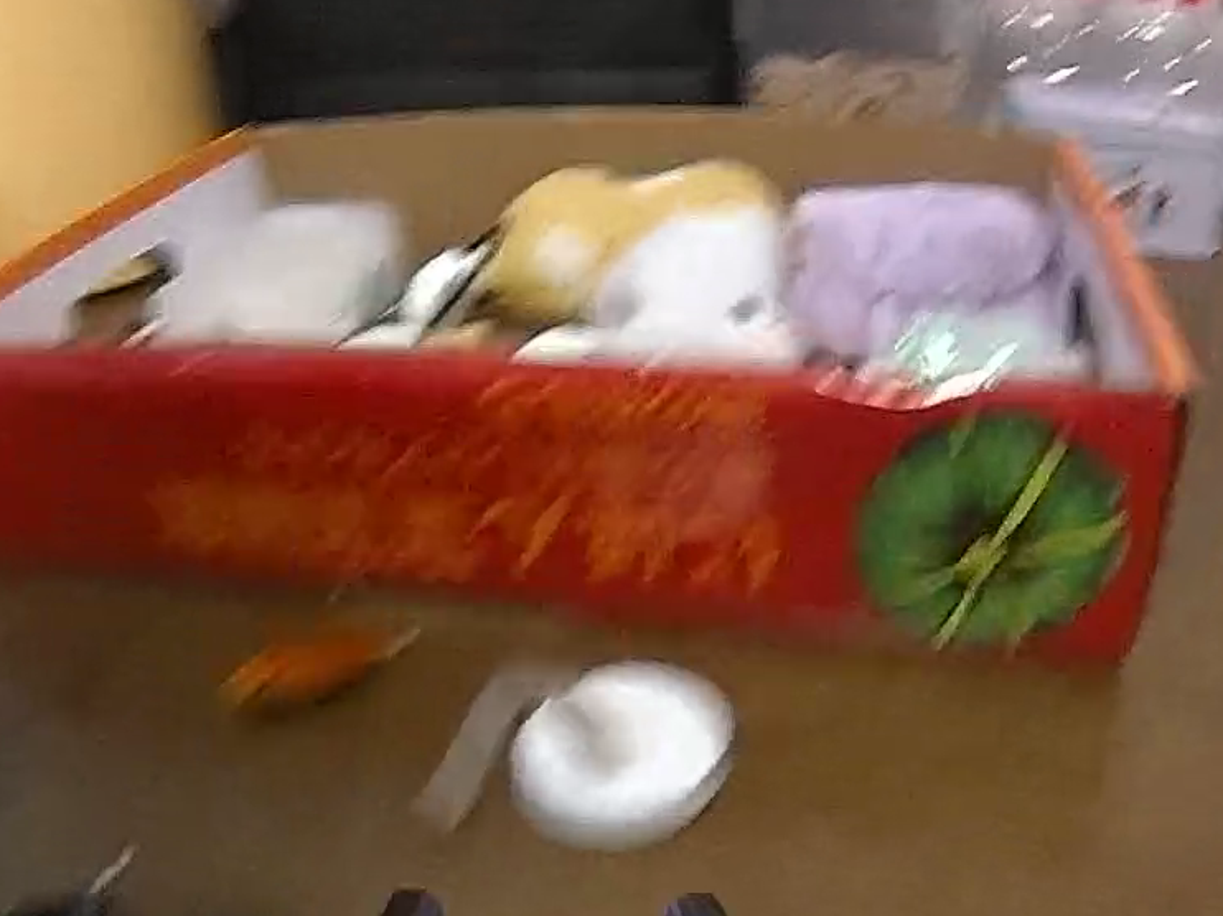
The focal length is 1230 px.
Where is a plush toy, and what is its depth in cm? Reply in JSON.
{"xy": [574, 219], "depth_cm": 39.4}
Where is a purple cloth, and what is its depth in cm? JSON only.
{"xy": [877, 257], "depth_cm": 36.2}
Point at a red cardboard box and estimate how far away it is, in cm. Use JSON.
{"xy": [1006, 518], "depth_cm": 24.1}
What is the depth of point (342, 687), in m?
0.276
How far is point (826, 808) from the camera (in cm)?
23.6
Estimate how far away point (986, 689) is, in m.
0.260
